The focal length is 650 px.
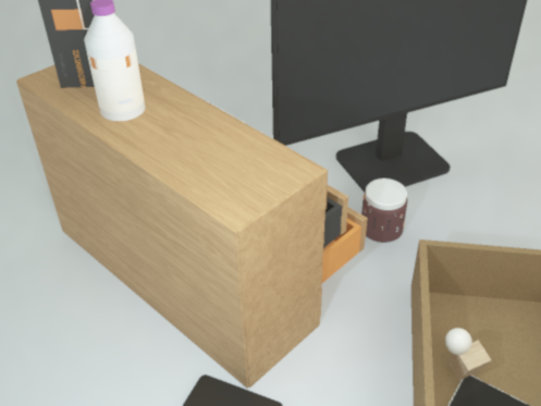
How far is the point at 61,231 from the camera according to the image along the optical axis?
4.230 ft

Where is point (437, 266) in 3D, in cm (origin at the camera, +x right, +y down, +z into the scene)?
(28.7, 10.9, 109.7)

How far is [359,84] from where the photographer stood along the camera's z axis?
49.03 inches

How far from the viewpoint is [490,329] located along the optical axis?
1.078 m

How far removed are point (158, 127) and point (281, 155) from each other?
0.193 metres

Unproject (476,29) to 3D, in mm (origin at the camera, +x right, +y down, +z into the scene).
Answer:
(420, -354, 1282)

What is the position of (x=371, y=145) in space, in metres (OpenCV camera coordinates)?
(0.233, -0.133, 1.468)

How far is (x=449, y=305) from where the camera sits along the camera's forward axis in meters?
1.119

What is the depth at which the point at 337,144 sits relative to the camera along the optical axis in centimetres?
149.0

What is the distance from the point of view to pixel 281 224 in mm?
857

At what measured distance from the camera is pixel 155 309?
3.719 ft

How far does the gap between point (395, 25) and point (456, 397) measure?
0.670 metres

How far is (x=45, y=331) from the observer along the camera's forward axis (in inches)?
43.63

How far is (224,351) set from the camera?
3.288 feet
